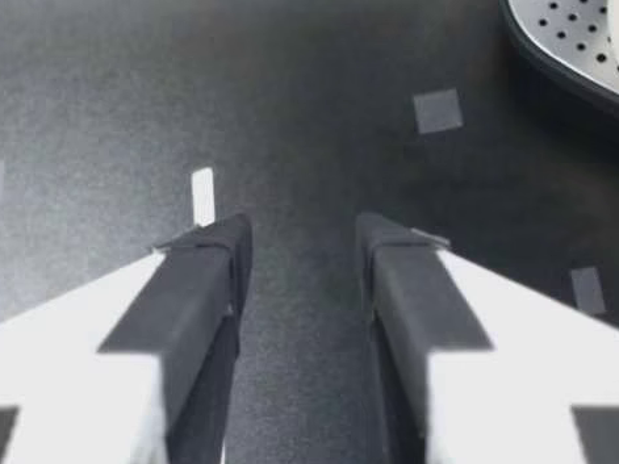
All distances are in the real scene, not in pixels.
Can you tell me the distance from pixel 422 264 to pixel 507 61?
0.299 m

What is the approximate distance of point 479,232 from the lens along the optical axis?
34.7 centimetres

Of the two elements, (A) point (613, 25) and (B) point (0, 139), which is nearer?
(A) point (613, 25)

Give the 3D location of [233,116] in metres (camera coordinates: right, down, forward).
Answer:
(-0.035, -0.053, 0.384)

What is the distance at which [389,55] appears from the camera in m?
0.382

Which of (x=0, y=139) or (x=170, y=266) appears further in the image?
(x=0, y=139)

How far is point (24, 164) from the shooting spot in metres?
0.393

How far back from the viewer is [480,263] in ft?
1.123

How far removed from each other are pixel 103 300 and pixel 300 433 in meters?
0.259

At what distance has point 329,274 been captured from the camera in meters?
0.351

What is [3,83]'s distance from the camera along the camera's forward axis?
0.412 metres

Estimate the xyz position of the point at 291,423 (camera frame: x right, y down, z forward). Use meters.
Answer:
(-0.007, 0.076, 0.333)

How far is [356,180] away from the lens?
364 mm

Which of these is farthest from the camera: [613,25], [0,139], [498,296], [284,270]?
[0,139]

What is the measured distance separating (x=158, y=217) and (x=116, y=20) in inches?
4.34

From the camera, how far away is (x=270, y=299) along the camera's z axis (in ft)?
1.154

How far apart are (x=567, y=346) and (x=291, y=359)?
0.275 metres

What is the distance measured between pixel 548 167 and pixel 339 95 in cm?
9.7

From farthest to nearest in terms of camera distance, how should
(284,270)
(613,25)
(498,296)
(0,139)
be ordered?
1. (0,139)
2. (284,270)
3. (613,25)
4. (498,296)

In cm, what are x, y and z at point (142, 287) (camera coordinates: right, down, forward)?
(-1.7, 0.6, 8.7)

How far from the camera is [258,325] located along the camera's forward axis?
0.349m

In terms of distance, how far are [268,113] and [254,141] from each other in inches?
0.58

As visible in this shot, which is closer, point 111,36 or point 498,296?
point 498,296
